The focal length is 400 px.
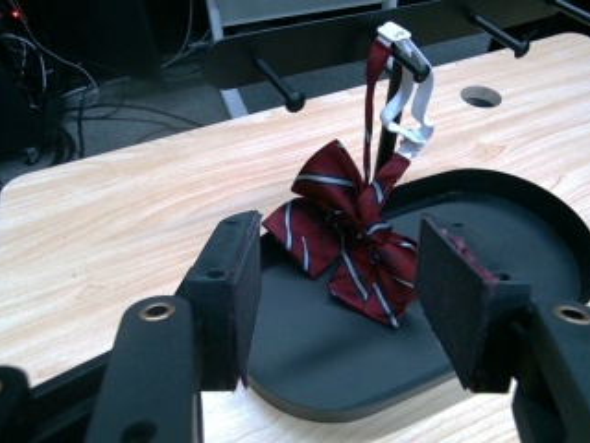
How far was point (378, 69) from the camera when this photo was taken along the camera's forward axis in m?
0.201

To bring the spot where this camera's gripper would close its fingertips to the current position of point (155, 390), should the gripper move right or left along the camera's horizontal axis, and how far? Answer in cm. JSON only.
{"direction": "left", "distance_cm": 2.9}

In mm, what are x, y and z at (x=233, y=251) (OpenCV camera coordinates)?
(-13, 6, 82)

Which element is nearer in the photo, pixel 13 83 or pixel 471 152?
pixel 471 152

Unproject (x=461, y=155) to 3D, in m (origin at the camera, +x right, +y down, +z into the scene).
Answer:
(0.178, -0.070, 0.424)

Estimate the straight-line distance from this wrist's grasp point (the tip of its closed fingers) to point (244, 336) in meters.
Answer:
0.041

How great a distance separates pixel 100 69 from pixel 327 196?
1.767 m

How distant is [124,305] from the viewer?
318 millimetres

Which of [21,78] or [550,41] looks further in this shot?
[21,78]

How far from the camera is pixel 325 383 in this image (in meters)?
0.271

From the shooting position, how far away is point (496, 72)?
1.735 ft

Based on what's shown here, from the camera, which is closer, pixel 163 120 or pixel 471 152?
pixel 471 152

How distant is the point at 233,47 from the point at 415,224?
243 mm

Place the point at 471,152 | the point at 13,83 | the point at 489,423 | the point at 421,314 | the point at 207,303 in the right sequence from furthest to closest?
the point at 13,83 > the point at 471,152 > the point at 421,314 > the point at 489,423 > the point at 207,303

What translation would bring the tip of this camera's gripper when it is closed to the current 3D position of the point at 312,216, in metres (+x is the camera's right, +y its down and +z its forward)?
(0.003, -0.011, 0.207)

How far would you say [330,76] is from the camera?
5.844ft

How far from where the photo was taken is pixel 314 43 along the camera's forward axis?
7.61 inches

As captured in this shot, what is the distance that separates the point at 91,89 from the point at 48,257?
1637mm

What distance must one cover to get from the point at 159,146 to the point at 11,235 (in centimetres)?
16.5

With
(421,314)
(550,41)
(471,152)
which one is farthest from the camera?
(550,41)

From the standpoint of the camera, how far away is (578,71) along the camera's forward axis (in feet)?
1.729

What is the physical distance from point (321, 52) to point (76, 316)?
268 mm

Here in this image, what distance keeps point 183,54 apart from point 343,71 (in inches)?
29.57

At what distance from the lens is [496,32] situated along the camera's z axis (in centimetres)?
21.2

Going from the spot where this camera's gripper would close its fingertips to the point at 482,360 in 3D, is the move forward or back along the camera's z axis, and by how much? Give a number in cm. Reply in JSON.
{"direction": "back", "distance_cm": 4.0}

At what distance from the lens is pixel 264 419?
260mm

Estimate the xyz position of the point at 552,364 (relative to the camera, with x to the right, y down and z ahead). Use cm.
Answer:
(3.8, 2.1, 5.8)
